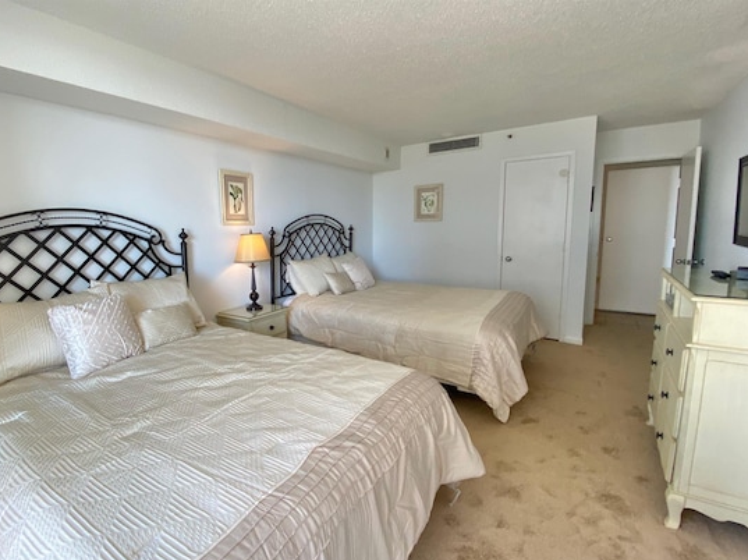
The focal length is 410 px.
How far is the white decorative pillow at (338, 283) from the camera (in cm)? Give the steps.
Edge pixels: (324, 273), (355, 290)
Physical size ≈ 34.5 cm
Apparent size = √((355 − 324)² + (290 − 273)²) = 35 px
Distance = focal length × physical size / apparent size = 410 × 34.5 / 35 = 404.1 cm
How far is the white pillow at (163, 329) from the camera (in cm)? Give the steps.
Edge pixels: (141, 331), (192, 316)
Physical size ≈ 31.5 cm
Apparent size = √((192 − 141)² + (331 − 316)²) = 53 px
Distance = focal length × physical size / apparent size = 410 × 31.5 / 53 = 243.7 cm
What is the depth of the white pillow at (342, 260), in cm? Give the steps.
Edge pixels: (333, 264), (357, 256)
Physical size ≈ 28.2 cm
Apparent size = √((357 − 333)² + (264 − 256)²) = 25 px
Distance = focal length × physical size / apparent size = 410 × 28.2 / 25 = 462.5 cm
